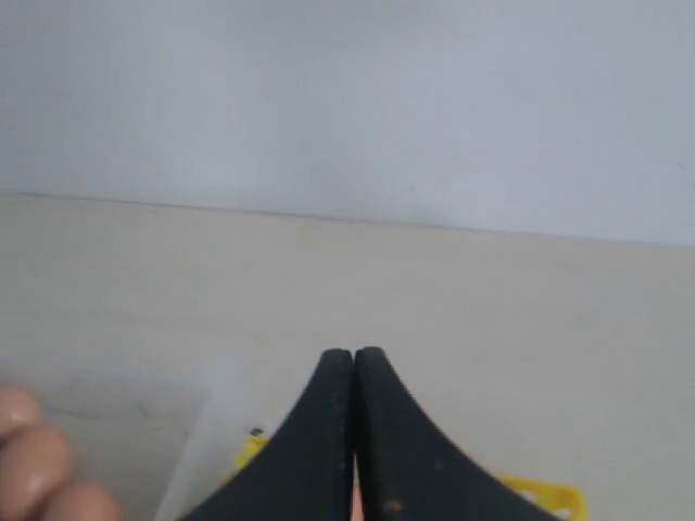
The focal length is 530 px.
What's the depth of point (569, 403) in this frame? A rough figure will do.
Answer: ~373 millimetres.
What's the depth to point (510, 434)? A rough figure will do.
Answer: ~360 millimetres.
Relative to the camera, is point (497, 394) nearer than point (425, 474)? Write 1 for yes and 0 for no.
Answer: 0
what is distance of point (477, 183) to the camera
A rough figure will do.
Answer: ~475 millimetres.
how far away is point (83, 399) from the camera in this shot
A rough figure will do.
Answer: ~407 millimetres.
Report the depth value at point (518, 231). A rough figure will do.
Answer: ~500 millimetres.
